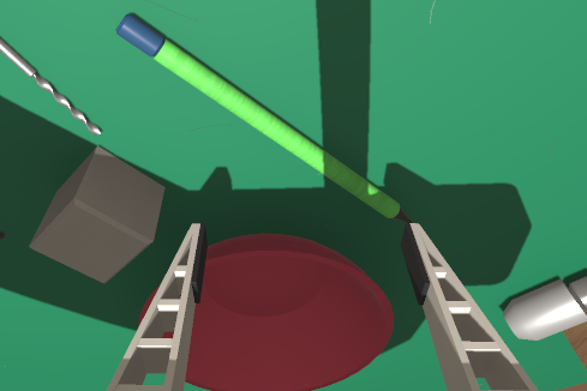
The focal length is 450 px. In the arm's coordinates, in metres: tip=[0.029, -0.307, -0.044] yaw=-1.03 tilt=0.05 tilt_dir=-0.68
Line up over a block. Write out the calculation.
Block: at (100, 217)
Spot straight below the gripper: (291, 149)
Offset right in the picture ~ -0.067 m
Offset up in the picture ~ -0.002 m
Picture right, in the arm's axes = (cos(yaw), sin(yaw)) = (cos(-1.03), sin(-1.03)) = (0.515, -0.857)
Picture up, in the arm's axes = (-sin(yaw), cos(yaw)) = (0.857, 0.515)
Move = offset right * picture right + offset up * picture up = -0.067 * (0.515, -0.857) + (-0.002) * (0.857, 0.515) = (-0.036, 0.056) m
New position = tip + move = (0.029, -0.307) + (-0.036, 0.056) = (-0.007, -0.251) m
Distance to move = sqrt((-0.036)**2 + 0.056**2) = 0.067 m
Lined up before the move (within 0.02 m)? 0.067 >= 0.02, so no
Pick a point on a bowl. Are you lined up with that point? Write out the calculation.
Bowl: at (282, 318)
Spot straight below the gripper: (291, 149)
Offset right in the picture ~ -0.003 m
Offset up in the picture ~ -0.103 m
Picture right, in the arm's axes = (cos(yaw), sin(yaw)) = (cos(-1.03), sin(-1.03)) = (0.515, -0.857)
Picture up, in the arm's axes = (-sin(yaw), cos(yaw)) = (0.857, 0.515)
Move = offset right * picture right + offset up * picture up = -0.003 * (0.515, -0.857) + (-0.103) * (0.857, 0.515) = (-0.090, -0.050) m
New position = tip + move = (0.029, -0.307) + (-0.090, -0.050) = (-0.061, -0.357) m
Distance to move = sqrt((-0.090)**2 + (-0.050)**2) = 0.103 m
Lined up (within 0.02 m)? 0.103 >= 0.02, so no
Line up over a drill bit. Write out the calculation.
Drill bit: at (28, 70)
Spot straight below the gripper: (291, 149)
Offset right in the picture ~ -0.090 m
Offset up in the picture ~ 0.039 m
Picture right, in the arm's axes = (cos(yaw), sin(yaw)) = (cos(-1.03), sin(-1.03)) = (0.515, -0.857)
Picture up, in the arm's axes = (-sin(yaw), cos(yaw)) = (0.857, 0.515)
Move = offset right * picture right + offset up * picture up = -0.090 * (0.515, -0.857) + 0.039 * (0.857, 0.515) = (-0.013, 0.097) m
New position = tip + move = (0.029, -0.307) + (-0.013, 0.097) = (0.016, -0.210) m
Distance to move = sqrt((-0.013)**2 + 0.097**2) = 0.098 m
Lined up before the move (within 0.02 m)? 0.098 >= 0.02, so no
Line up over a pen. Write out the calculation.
Pen: at (255, 114)
Spot straight below the gripper: (291, 149)
Offset right in the picture ~ -0.014 m
Offset up in the picture ~ 0.021 m
Picture right, in the arm's axes = (cos(yaw), sin(yaw)) = (cos(-1.03), sin(-1.03)) = (0.515, -0.857)
Picture up, in the arm's axes = (-sin(yaw), cos(yaw)) = (0.857, 0.515)
Move = offset right * picture right + offset up * picture up = -0.014 * (0.515, -0.857) + 0.021 * (0.857, 0.515) = (0.011, 0.023) m
New position = tip + move = (0.029, -0.307) + (0.011, 0.023) = (0.040, -0.284) m
Distance to move = sqrt(0.011**2 + 0.023**2) = 0.025 m
Lined up before the move (within 0.02 m)? 0.025 >= 0.02, so no
